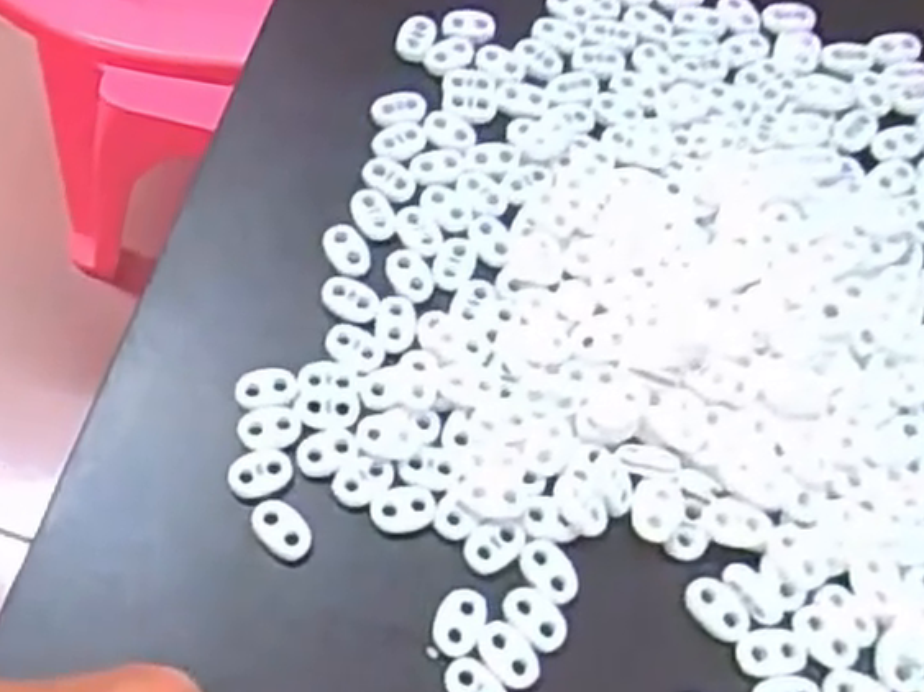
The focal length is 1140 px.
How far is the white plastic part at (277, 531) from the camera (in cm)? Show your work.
Opposite edges: (258, 503), (305, 558)
True size ≈ 2.4 cm
Size in pixels = √((305 − 258)² + (558 − 503)²) = 72 px
Depth = focal length × true size ÷ size in pixels = 1140 × 2.4 ÷ 72 = 38.0 cm
